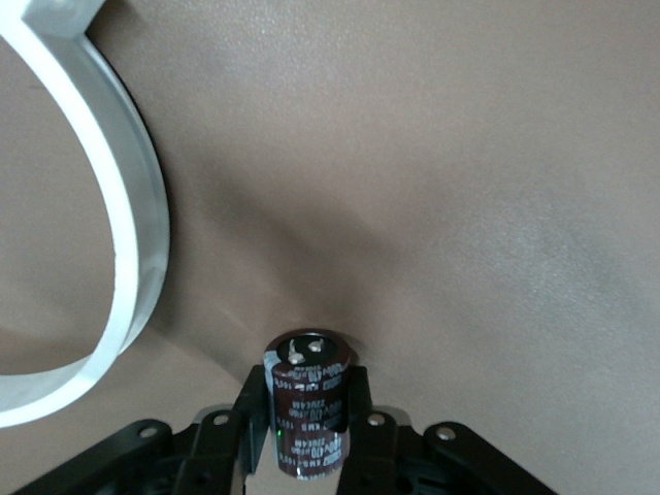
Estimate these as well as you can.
Q: For this photo, is the point at (541, 229) or the point at (601, 37) closer to the camera?
A: point at (601, 37)
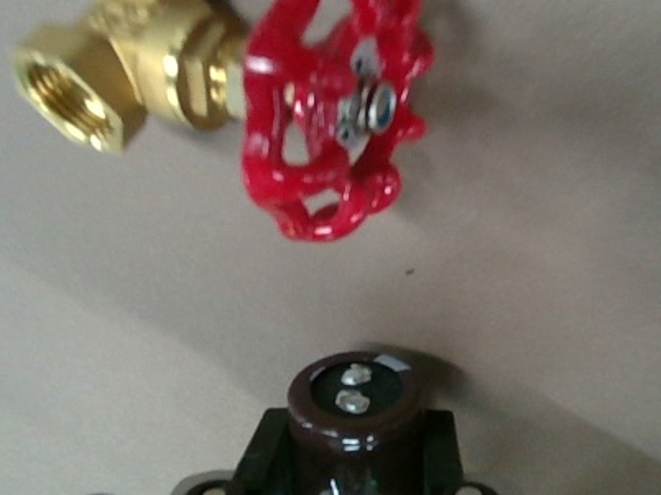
Q: For this photo, is the brown electrolytic capacitor at (355, 425) or the red handwheel at (332, 99) closer to the camera?
A: red handwheel
